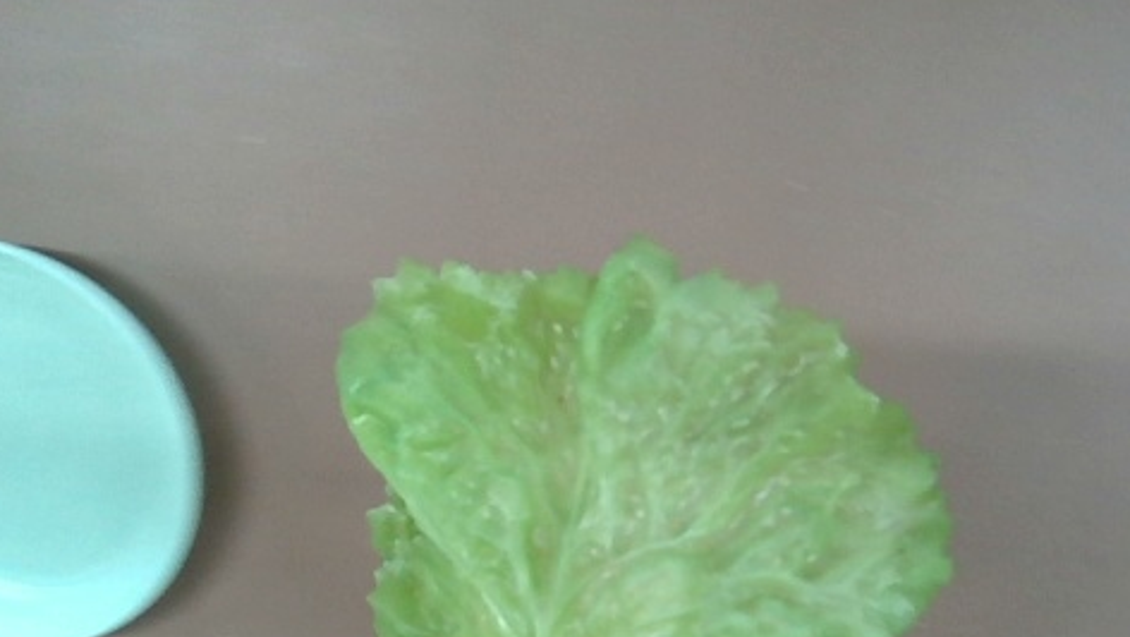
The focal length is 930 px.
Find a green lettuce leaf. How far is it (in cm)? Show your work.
Pixel: (657, 528)
Endpoints: (371, 524), (947, 553)
Size in pixels = sqrt((947 - 371)**2 + (553 - 524)**2) = 577 px
Real size ~ 10.5 cm
Depth = focal length * real size / size in pixels = 930 * 10.5 / 577 = 16.9 cm
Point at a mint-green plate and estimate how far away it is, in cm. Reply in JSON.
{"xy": [17, 456], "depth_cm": 44.6}
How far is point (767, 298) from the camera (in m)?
0.17
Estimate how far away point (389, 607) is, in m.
0.17
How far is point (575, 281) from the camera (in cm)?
17.8
